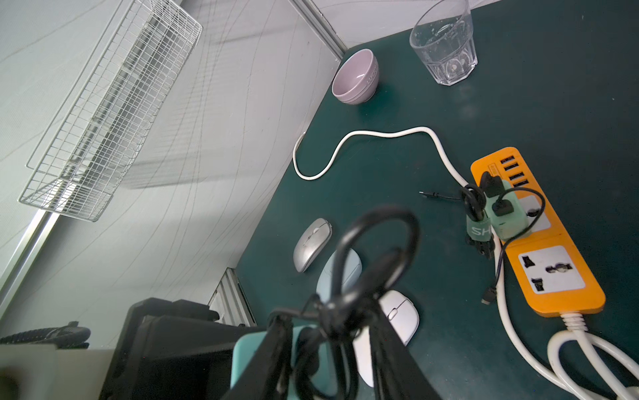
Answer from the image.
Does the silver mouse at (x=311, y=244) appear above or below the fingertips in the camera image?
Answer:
above
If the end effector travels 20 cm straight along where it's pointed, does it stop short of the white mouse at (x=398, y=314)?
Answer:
no
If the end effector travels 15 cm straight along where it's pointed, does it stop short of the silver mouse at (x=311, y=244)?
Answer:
yes
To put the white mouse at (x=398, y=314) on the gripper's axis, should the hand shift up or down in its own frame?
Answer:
down
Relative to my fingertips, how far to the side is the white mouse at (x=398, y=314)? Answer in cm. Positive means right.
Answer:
+8.9
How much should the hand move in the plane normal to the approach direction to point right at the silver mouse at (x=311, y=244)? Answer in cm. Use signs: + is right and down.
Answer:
(-3.2, +18.9)
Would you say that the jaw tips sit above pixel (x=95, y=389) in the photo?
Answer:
yes
